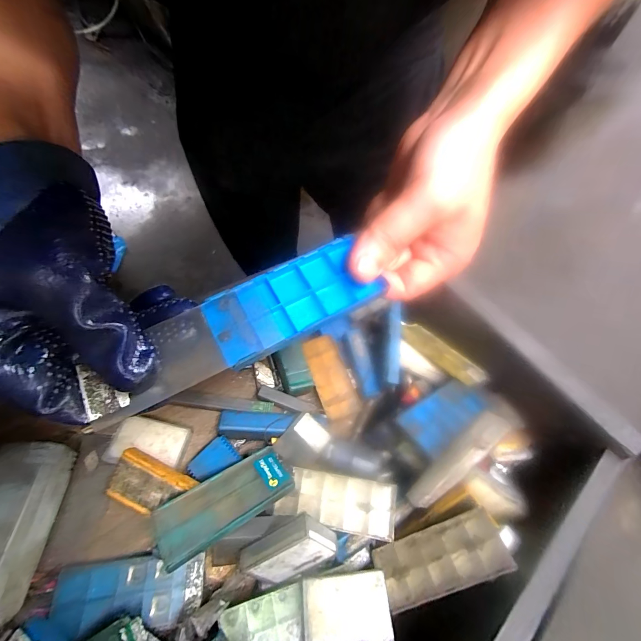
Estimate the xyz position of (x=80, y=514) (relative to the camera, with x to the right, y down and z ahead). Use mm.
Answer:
(-189, 153, 255)

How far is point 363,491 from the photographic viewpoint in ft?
0.844

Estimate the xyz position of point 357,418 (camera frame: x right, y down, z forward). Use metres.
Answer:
(0.038, 0.103, 0.336)

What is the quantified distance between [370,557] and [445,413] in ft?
0.437

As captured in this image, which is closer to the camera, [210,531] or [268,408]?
[210,531]

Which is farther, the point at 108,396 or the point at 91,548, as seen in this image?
the point at 91,548

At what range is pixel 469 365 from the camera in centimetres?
33.7

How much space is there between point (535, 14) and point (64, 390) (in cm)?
35.2

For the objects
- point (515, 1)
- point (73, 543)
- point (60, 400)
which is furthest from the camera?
point (73, 543)

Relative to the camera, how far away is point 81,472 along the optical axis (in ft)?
0.878

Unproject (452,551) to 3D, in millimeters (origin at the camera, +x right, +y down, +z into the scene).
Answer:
(98, 171, 238)

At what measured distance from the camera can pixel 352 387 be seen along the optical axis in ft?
1.082

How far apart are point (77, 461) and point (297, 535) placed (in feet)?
0.646

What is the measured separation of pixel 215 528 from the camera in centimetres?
22.9

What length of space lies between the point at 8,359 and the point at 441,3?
0.523 metres

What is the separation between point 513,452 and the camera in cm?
28.0

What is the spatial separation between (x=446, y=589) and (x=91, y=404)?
0.860ft

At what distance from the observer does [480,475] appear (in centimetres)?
26.9

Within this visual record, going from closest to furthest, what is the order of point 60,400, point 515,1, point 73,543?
point 60,400 < point 515,1 < point 73,543

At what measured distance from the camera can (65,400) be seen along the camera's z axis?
0.508ft

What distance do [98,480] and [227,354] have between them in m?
0.204

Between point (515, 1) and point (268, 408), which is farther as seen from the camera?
point (268, 408)

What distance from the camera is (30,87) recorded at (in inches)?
7.65
